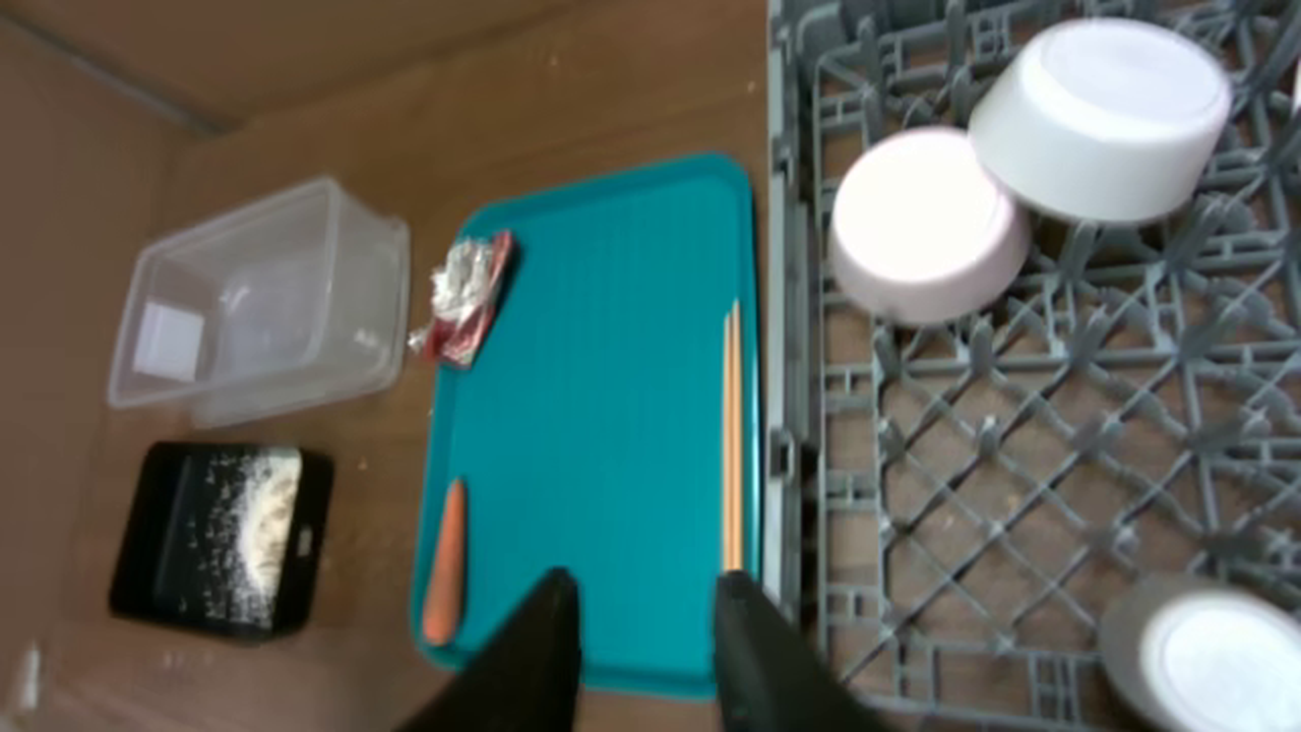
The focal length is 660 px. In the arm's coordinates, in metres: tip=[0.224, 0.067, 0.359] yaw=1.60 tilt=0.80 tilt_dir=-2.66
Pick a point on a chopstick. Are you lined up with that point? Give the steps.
Chopstick: pixel (734, 529)
Where the gripper would land if it went straight down: (883, 562)
Gap right in the picture ~ -0.098 m
Gap up in the picture ~ 0.021 m
Picture right, in the arm's axes = (cos(yaw), sin(yaw)) = (cos(1.60), sin(1.60)) = (-0.029, 1.000)
Picture up, in the arm's axes = (-sin(yaw), cos(yaw)) = (-1.000, -0.029)
Move = gap right * picture right + gap up * picture up = -0.098 * (-0.029, 1.000) + 0.021 * (-1.000, -0.029) = (-0.018, -0.099) m
New position = tip + move = (0.224, 0.067) + (-0.018, -0.099) = (0.206, -0.032) m
Length of the move = sqrt((-0.018)**2 + (-0.099)**2) = 0.101 m
Lined up (within 0.02 m)? 0.101 >= 0.02, so no
